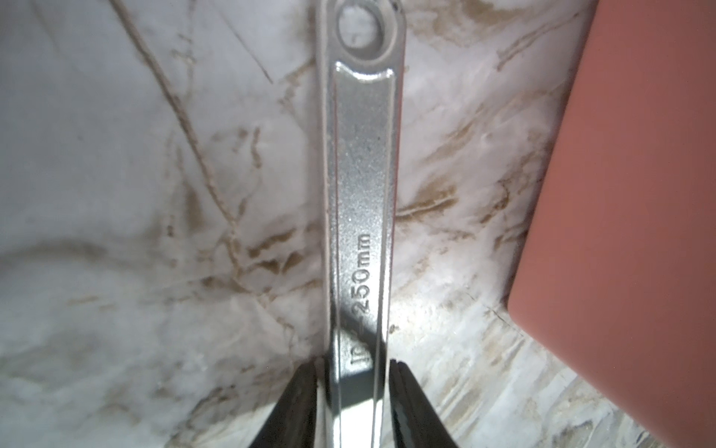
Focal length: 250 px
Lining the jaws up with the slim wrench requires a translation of 0.001 metres right and 0.093 metres up.
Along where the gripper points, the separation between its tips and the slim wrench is 0.016 metres.
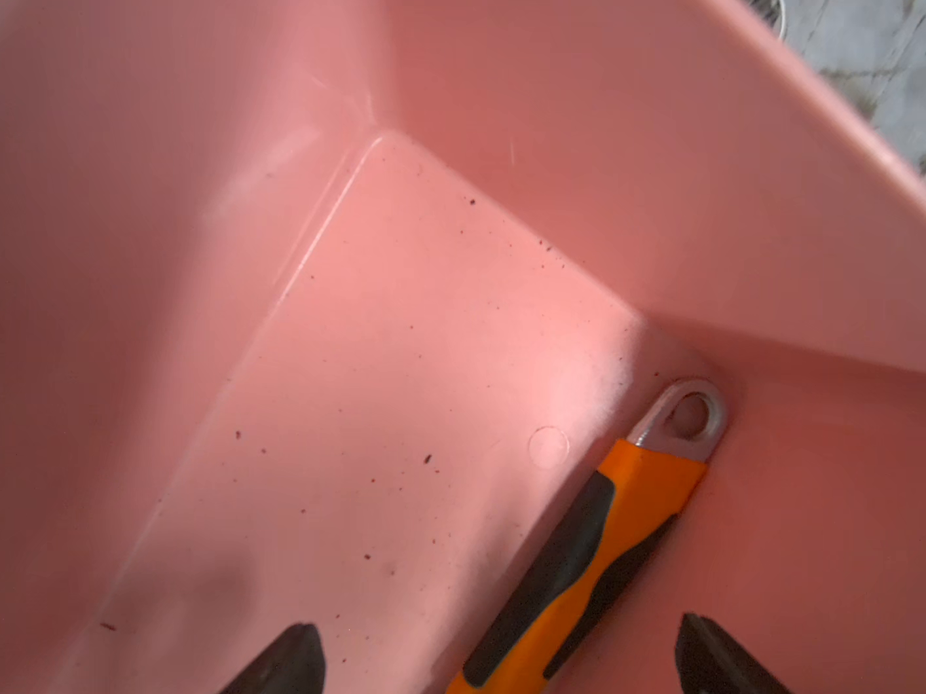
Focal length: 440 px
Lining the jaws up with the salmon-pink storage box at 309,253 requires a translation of 0.054 metres left and 0.065 metres up.
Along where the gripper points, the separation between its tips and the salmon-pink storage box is 0.064 metres.
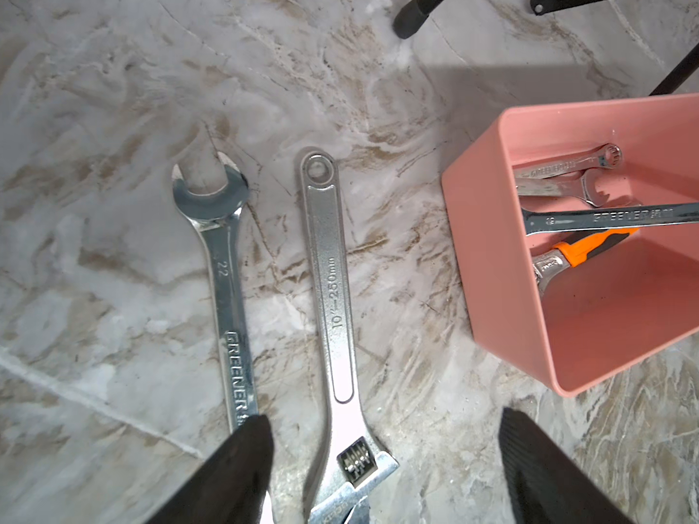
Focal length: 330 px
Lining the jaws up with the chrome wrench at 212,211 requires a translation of 0.106 metres left and 0.014 metres up.
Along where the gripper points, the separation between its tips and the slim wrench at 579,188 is 0.228 metres.
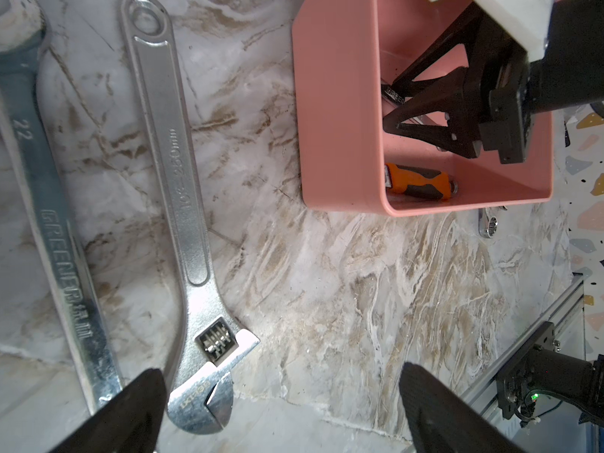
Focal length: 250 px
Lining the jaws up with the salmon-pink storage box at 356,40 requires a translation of 0.037 metres right and 0.112 metres up.
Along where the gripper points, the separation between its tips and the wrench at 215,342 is 0.051 metres.
